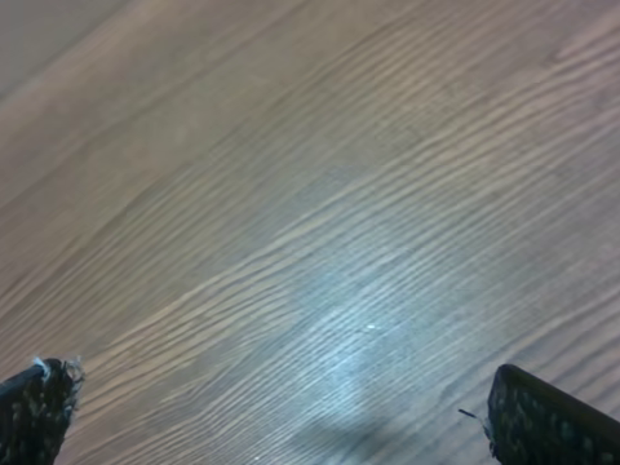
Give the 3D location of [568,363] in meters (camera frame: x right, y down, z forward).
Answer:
(0.165, 0.084, 0.275)

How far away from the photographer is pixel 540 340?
0.28m

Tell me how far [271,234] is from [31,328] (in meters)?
0.25

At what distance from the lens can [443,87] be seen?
1.180ft

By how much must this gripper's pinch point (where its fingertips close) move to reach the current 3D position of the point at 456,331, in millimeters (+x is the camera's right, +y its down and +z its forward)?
(107, 34, 201)

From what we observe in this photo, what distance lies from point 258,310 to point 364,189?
5.15 inches

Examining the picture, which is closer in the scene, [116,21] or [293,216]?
[293,216]

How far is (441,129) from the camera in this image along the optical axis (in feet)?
1.14

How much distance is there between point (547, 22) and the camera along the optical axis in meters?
0.36

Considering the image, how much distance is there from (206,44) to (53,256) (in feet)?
0.89

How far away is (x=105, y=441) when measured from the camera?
331 mm

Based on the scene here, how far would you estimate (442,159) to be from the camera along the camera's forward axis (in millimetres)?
339

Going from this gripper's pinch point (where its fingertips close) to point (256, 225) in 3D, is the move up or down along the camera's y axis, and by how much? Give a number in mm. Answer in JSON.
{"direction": "up", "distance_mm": 41}

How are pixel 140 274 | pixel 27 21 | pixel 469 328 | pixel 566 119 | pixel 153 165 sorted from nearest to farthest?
pixel 469 328 → pixel 566 119 → pixel 140 274 → pixel 153 165 → pixel 27 21

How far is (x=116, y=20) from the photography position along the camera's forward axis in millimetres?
496

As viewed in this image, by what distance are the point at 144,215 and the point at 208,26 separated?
223 mm

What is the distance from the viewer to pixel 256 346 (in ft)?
1.07

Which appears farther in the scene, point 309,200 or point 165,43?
point 165,43

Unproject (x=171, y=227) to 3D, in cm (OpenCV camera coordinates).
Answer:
(-12.8, -0.4, 38.0)

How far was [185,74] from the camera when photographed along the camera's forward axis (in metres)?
0.44

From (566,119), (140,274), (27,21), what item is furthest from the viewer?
(27,21)

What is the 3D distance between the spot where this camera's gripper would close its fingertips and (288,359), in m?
0.23

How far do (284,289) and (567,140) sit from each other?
24.2cm

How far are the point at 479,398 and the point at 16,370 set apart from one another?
39.5cm

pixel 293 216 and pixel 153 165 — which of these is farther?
pixel 153 165

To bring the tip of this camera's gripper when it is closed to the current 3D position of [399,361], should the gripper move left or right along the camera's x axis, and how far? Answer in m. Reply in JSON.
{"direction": "right", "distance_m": 0.068}

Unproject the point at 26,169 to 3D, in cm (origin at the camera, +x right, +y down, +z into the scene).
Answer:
(-32.0, -7.1, 45.3)
